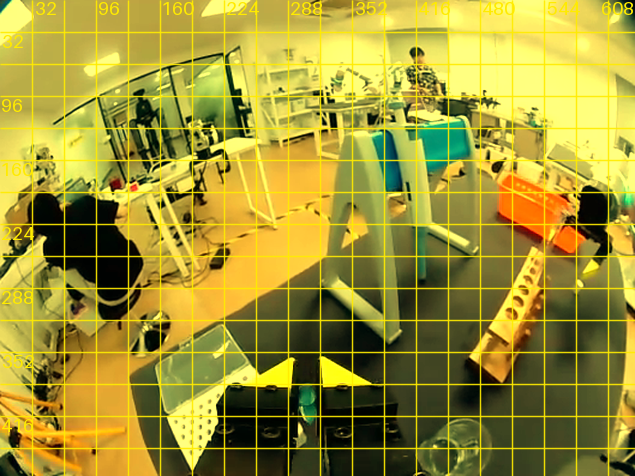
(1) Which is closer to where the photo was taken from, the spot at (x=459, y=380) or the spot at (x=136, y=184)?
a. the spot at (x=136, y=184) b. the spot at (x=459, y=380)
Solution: b.
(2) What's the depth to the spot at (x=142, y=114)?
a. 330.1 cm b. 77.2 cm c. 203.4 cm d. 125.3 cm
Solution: c.
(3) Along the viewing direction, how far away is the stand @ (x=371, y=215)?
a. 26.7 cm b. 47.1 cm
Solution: a.
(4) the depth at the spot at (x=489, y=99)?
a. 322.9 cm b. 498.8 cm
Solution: a.
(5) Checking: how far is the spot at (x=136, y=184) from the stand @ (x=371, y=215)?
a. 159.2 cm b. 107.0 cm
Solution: a.
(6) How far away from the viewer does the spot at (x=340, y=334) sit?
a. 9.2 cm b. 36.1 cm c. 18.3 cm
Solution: b.
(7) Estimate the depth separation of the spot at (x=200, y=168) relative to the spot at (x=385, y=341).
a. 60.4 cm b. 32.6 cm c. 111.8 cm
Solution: c.
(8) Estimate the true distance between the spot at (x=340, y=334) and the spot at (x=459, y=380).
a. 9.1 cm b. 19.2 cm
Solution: b.
